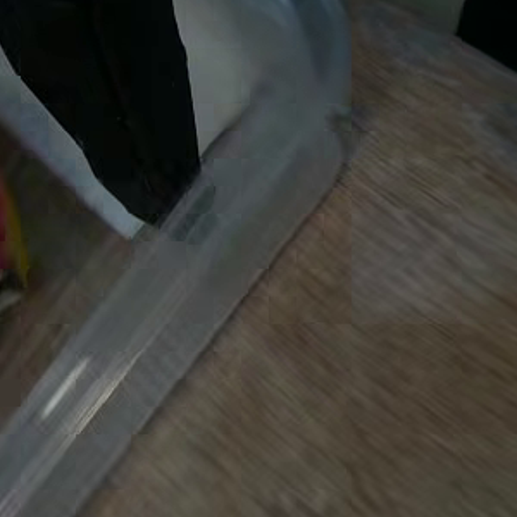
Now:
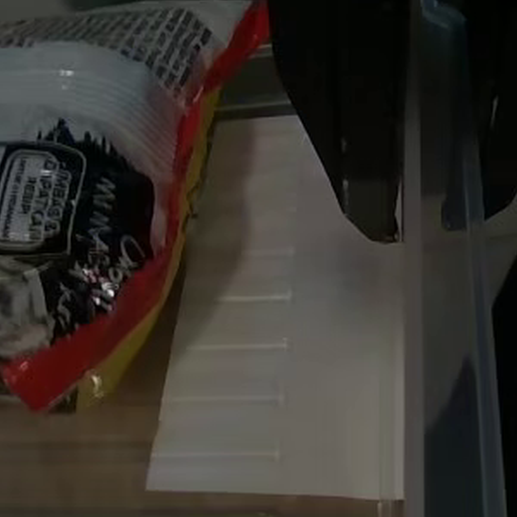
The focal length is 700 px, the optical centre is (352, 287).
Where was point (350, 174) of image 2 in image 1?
on the gripper
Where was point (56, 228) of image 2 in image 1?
moved
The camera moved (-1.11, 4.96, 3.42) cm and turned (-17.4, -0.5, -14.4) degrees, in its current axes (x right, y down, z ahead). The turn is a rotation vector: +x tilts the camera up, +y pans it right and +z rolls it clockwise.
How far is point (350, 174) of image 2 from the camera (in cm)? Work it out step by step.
In image 1: it moves with the camera, so can't triangulate
Depth ≈ 9.8 cm
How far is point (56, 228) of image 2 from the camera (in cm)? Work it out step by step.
In image 1: it moved, so can't triangulate
Depth ≈ 12.2 cm
